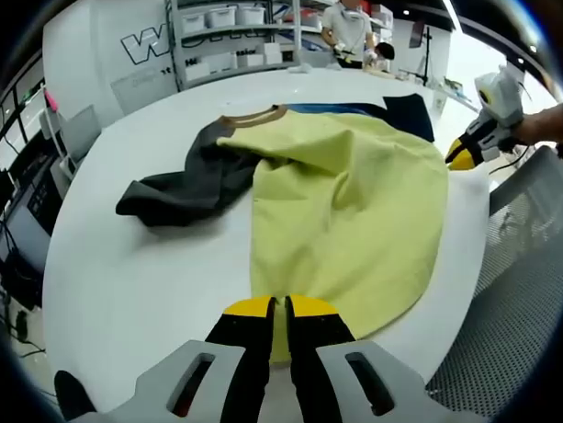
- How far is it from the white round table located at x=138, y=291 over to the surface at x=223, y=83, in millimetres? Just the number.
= 946
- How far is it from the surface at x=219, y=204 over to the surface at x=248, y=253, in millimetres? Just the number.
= 60
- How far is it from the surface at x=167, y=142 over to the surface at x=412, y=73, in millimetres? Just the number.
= 2217
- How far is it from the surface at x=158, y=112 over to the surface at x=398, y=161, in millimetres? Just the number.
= 724
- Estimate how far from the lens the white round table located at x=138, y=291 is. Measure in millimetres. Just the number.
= 124
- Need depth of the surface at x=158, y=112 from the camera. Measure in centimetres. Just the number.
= 52.6
